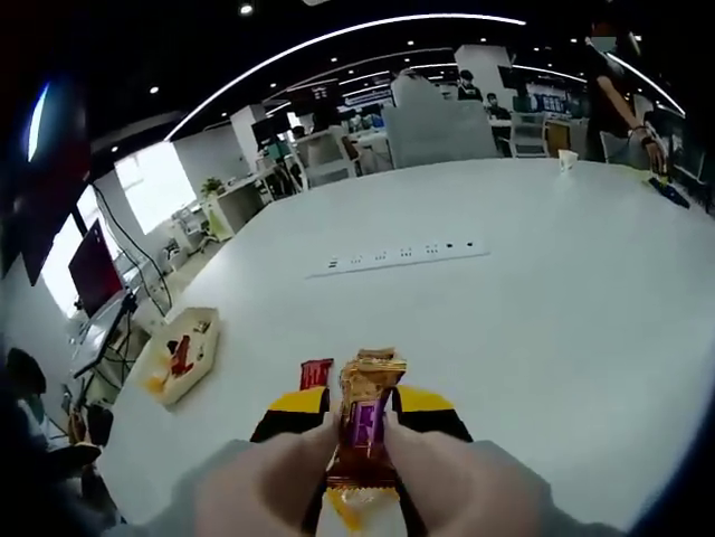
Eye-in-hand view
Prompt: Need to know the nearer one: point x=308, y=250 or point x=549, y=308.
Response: point x=549, y=308

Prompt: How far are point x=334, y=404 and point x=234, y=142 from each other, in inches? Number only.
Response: 278.4

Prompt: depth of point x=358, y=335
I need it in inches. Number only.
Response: 10.7

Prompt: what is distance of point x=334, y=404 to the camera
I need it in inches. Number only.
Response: 8.1

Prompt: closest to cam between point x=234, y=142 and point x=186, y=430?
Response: point x=186, y=430

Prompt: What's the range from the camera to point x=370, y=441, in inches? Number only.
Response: 3.7

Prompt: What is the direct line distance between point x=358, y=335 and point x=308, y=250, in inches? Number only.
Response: 10.5

